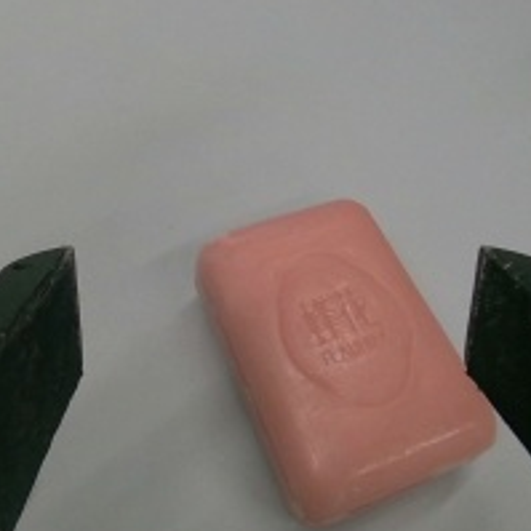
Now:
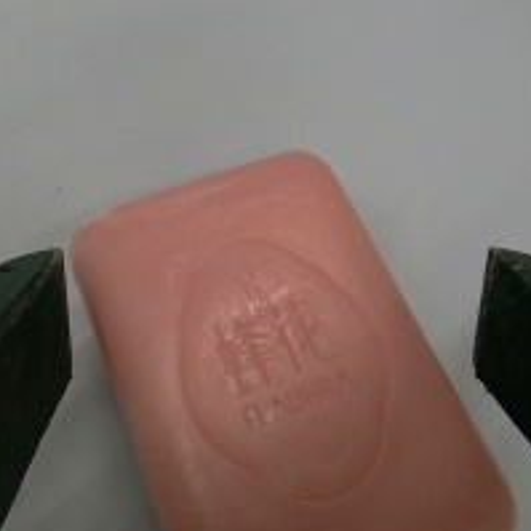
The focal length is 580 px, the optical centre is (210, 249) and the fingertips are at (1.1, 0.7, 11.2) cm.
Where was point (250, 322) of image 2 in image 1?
[323, 302]
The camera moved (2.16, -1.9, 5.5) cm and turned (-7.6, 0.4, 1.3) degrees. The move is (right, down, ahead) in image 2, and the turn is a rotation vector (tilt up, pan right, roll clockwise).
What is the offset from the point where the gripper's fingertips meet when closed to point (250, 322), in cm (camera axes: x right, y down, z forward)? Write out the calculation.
In image 1: (323, 302)
Lens distortion: small
Corrected for the turn = (323, 302) rotated by (7.6, -0.4, -1.3) degrees = (319, 222)
Shift in y = 222 - 322 = -100 px
Pixels from centre = 222 - 249 = -27 px
Depth = (focal length × move down - pixels from centre × move ahead) / shift = (580 × (-1.9) - (-27) × 5.5) / (-100) = (-1102 - (-148.5)) / (-100) = -953.5 / (-100) = 9.5 cm
Right of the camera = (x - centre x) × depth / focal length = (250 - 210) × 9.5 / 580 = 0.7 cm
Down from the camera = (y - centre y) × depth / focal length = (322 - 249) × 9.5 / 580 = 1.2 cm
Offset = (right, down, depth) - fingertips = (0.7, 1.2, 9.5) - (1.1, 0.7, 11.2) = (-0.4, 0.5, -1.7) cm
Between the fingers? yes
